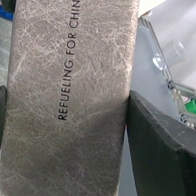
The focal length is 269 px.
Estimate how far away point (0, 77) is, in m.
0.458
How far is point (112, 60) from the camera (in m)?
0.131
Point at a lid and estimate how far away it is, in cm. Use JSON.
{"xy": [74, 55], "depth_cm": 13.4}
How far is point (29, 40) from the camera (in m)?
0.137
